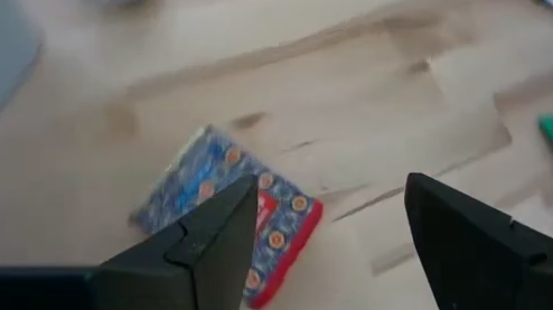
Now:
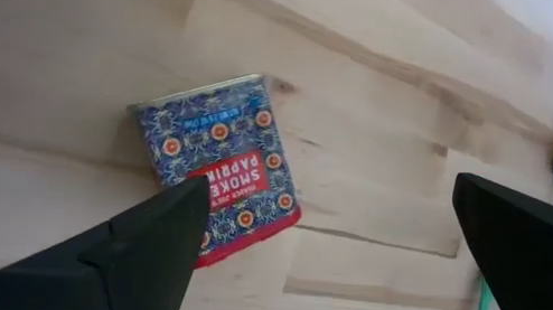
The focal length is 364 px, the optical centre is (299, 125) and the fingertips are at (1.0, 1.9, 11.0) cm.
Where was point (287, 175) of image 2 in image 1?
[285, 183]
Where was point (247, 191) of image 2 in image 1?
[263, 217]
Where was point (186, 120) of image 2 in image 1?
[174, 200]
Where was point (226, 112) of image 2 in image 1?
[200, 172]
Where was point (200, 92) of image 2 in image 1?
[169, 172]
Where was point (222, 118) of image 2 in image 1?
[200, 178]
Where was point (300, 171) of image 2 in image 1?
[312, 172]
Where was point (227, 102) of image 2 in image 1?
[195, 164]
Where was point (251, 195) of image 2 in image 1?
[269, 217]
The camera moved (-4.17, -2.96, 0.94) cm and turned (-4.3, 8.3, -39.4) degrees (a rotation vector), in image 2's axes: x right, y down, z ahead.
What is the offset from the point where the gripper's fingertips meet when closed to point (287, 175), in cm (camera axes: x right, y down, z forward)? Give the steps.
Match in image 1: (285, 183)
Lens distortion: small
Without the rotation = (285, 183) rotated by (4.3, -8.3, 39.4) degrees = (211, 118)
Parallax in x = 211 - 287 = -76 px
Pixels from centre = 211 - 299 = -88 px
Depth = (focal length * move right - pixels from centre * move ahead) / parallax = (364 * (-4.17) - (-88) * 0.94) / (-76) = (-1517.88 - (-82.72)) / (-76) = -1435.16 / (-76) = 18.9 cm
Right of the camera = (x - centre x) * depth / focal length = (287 - 299) * 18.9 / 364 = -0.6 cm
Down from the camera = (y - centre y) * depth / focal length = (175 - 125) * 18.9 / 364 = 2.6 cm
From the fingertips = (right, down, depth) - fingertips = (-0.6, 2.6, 18.9) - (1.0, 1.9, 11.0) = (-1.6, 0.7, 7.9) cm
Between the fingers? no
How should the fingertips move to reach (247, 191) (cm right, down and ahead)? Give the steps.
Match in image 1: (263, 217)
Lens distortion: small
Without the rotation = (263, 217) rotated by (4.3, -8.3, 39.4) degrees = (171, 131)
Parallax in x = 171 - 247 = -76 px
Pixels from centre = 171 - 299 = -128 px
Depth = (focal length * move right - pixels from centre * move ahead) / parallax = (364 * (-4.17) - (-128) * 0.94) / (-76) = (-1517.88 - (-120.32)) / (-76) = -1397.56 / (-76) = 18.4 cm
Right of the camera = (x - centre x) * depth / focal length = (247 - 299) * 18.4 / 364 = -2.6 cm
Down from the camera = (y - centre y) * depth / focal length = (191 - 125) * 18.4 / 364 = 3.3 cm
From the fingertips = (right, down, depth) - fingertips = (-2.6, 3.3, 18.4) - (1.0, 1.9, 11.0) = (-3.6, 1.4, 7.4) cm
Between the fingers? no
